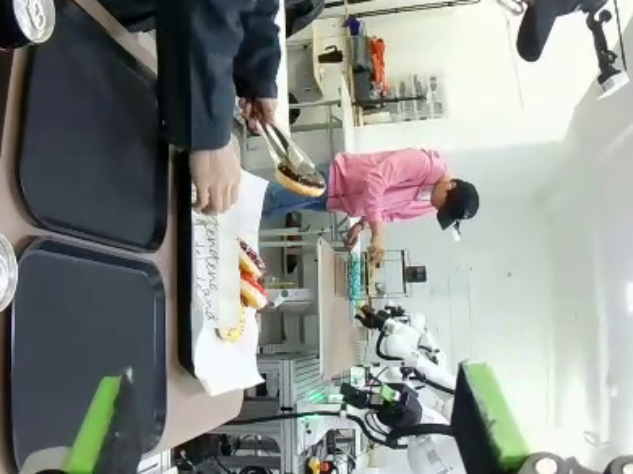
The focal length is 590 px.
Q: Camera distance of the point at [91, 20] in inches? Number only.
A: 25.4
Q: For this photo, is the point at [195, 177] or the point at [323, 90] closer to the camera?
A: point at [195, 177]
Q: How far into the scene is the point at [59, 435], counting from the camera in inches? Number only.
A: 21.6
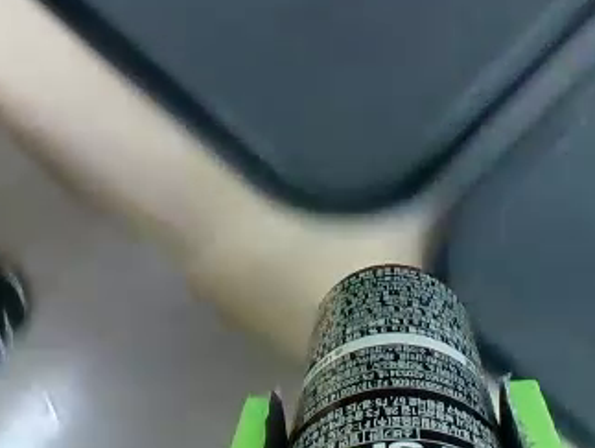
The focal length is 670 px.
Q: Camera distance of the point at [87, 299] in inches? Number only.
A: 12.5
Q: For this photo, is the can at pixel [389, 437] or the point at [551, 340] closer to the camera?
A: can at pixel [389, 437]
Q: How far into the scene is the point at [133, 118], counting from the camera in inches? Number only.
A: 11.5
